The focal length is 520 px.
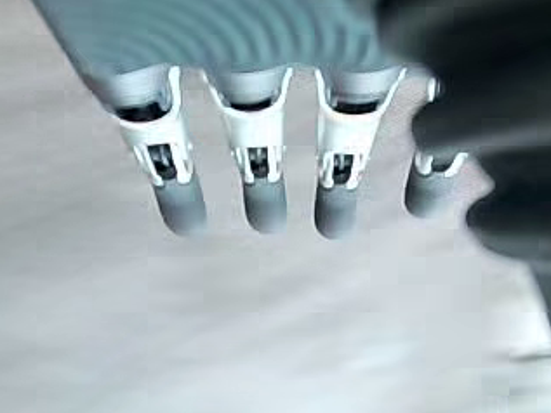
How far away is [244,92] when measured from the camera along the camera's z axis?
4.89 inches

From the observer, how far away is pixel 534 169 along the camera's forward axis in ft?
0.257

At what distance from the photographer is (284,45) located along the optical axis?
97mm

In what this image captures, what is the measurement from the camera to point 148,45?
99mm

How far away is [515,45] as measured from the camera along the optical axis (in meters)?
0.070

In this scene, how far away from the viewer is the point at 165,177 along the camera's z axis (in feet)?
0.496

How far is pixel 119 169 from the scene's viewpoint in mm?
718

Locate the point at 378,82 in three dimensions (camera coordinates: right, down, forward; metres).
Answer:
(0.022, -0.026, 0.121)

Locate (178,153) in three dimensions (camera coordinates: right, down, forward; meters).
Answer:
(-0.026, -0.013, 0.143)

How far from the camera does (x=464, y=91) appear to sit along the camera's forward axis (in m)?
0.076

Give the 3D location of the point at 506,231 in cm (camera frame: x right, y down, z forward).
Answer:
(3.6, 0.4, 8.2)

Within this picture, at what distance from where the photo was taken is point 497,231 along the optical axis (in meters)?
0.084
